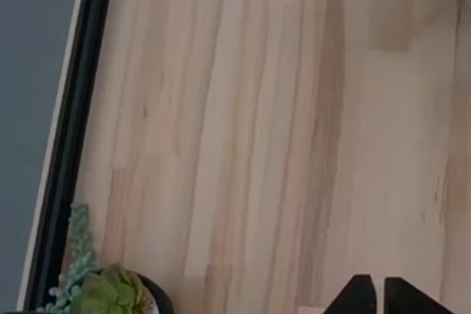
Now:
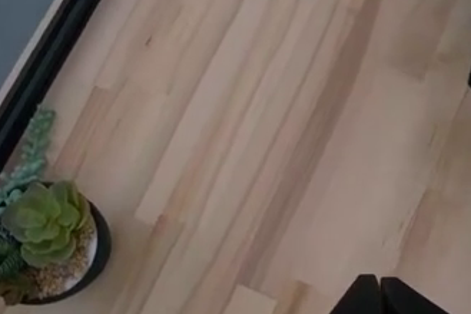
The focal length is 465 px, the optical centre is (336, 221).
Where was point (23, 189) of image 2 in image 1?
[81, 283]
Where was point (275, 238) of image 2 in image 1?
[319, 252]
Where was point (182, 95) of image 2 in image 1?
[191, 149]
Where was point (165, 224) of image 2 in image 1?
[214, 272]
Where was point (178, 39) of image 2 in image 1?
[170, 99]
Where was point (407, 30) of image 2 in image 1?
[377, 9]
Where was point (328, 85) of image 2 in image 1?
[320, 90]
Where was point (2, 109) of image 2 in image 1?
[42, 219]
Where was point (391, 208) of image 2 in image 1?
[420, 185]
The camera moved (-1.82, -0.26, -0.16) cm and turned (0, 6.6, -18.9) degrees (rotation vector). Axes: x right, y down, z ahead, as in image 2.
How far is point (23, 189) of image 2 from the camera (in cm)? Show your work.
Match in image 1: (81, 283)
Lens distortion: small
With the camera's turn undone = (81, 283) rotated by (0, -6.6, 18.9) degrees = (0, 186)
Disparity in x = 0 - 23 = -23 px
Pixels from centre = 0 - 336 = -336 px
Depth = (focal length × move right - pixels from centre × move ahead) / disparity = (465 × (-1.82) - (-336) × (-0.16)) / (-23) = (-846.3 - 53.76) / (-23) = -900.06 / (-23) = 39.1 cm
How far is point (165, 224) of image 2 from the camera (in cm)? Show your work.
Match in image 1: (214, 272)
Lens distortion: small
With the camera's turn undone = (214, 272) rotated by (0, -6.6, 18.9) degrees = (145, 221)
Disparity in x = 145 - 165 = -20 px
Pixels from centre = 145 - 336 = -191 px
Depth = (focal length × move right - pixels from centre × move ahead) / disparity = (465 × (-1.82) - (-191) × (-0.16)) / (-20) = (-846.3 - 30.56) / (-20) = -876.86 / (-20) = 43.8 cm
